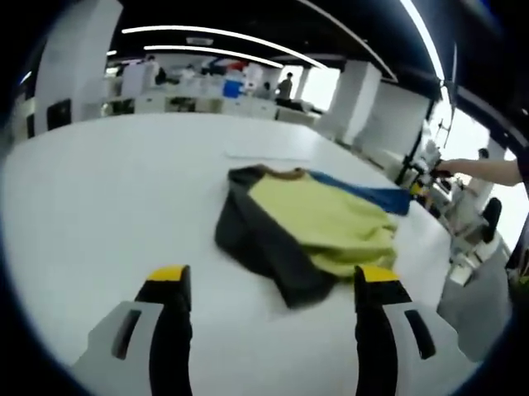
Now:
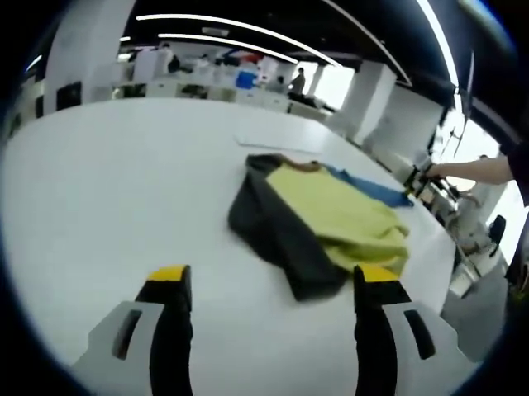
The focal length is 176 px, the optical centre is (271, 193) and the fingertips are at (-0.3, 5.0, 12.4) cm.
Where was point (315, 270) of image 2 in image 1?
[301, 278]
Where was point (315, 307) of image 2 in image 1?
[304, 313]
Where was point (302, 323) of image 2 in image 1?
[293, 329]
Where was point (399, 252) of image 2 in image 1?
[386, 252]
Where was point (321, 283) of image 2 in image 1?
[308, 290]
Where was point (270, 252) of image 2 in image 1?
[258, 264]
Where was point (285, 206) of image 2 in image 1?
[268, 218]
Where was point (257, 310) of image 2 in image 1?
[249, 319]
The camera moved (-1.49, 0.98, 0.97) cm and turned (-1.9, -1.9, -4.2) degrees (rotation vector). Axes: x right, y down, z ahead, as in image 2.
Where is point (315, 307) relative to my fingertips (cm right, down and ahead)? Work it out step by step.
Same point in image 1: (304, 313)
Lens distortion: too large to triangulate
Depth ≈ 15.7 cm
Right of the camera ≈ 4.8 cm
Down from the camera ≈ 12.4 cm
Offset = (right, down, depth) - fingertips = (4.8, 12.4, 15.7) - (-0.3, 5.0, 12.4) = (5.1, 7.4, 3.3) cm
Between the fingers? no
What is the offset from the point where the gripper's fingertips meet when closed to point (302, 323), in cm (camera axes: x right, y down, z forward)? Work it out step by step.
Same point in image 1: (293, 329)
Lens distortion: too large to triangulate
Depth ≈ 13.9 cm
Right of the camera ≈ 3.1 cm
Down from the camera ≈ 13.2 cm
Offset = (right, down, depth) - fingertips = (3.1, 13.2, 13.9) - (-0.3, 5.0, 12.4) = (3.4, 8.2, 1.5) cm
Between the fingers? no
